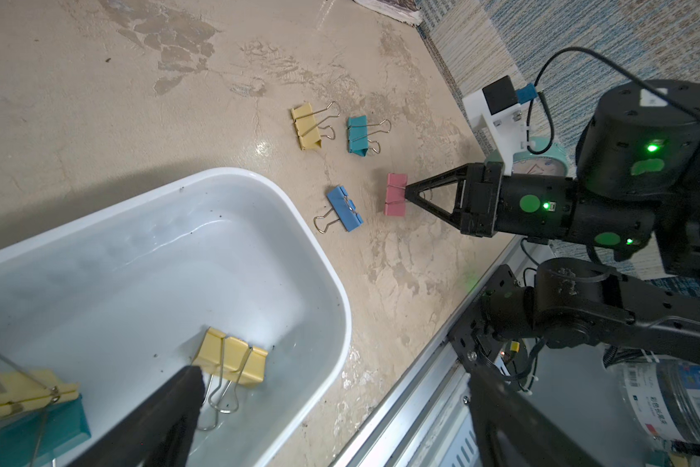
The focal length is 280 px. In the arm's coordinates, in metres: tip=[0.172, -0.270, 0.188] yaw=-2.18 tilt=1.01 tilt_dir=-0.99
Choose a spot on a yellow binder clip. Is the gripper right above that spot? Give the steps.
Yellow binder clip: at (234, 359)
Where the gripper would land: (239, 368)
Gap right in the image ≈ -0.004 m
Gap up in the image ≈ 0.006 m
Image right, in the arm's axes = (cos(yaw), sin(yaw)) = (cos(-2.18), sin(-2.18)) = (-0.572, -0.820)
Image up, in the arm's axes = (-sin(yaw), cos(yaw)) = (0.820, -0.572)
Move = gap right × image right + gap up × image up = -0.004 × (-0.572, -0.820) + 0.006 × (0.820, -0.572) = (0.007, 0.000) m
New position = tip + move = (0.172, -0.270) + (0.007, 0.000) = (0.179, -0.270) m
Length of the move = √(0.007² + 0.000²) = 0.007 m
Lined up (within 0.02 m)? 0.007 < 0.02, so yes
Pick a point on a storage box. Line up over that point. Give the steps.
Storage box: at (148, 260)
Where the gripper would land: (239, 368)
Gap right in the image ≈ -0.075 m
Gap up in the image ≈ 0.069 m
Image right, in the arm's axes = (cos(yaw), sin(yaw)) = (cos(-2.18), sin(-2.18)) = (-0.572, -0.820)
Image up, in the arm's axes = (-sin(yaw), cos(yaw)) = (0.820, -0.572)
Move = gap right × image right + gap up × image up = -0.075 × (-0.572, -0.820) + 0.069 × (0.820, -0.572) = (0.099, 0.022) m
New position = tip + move = (0.172, -0.270) + (0.099, 0.022) = (0.271, -0.248) m
Length of the move = √(0.099² + 0.022²) = 0.101 m
Lined up already (within 0.02 m)? 0.101 ≥ 0.02, so no
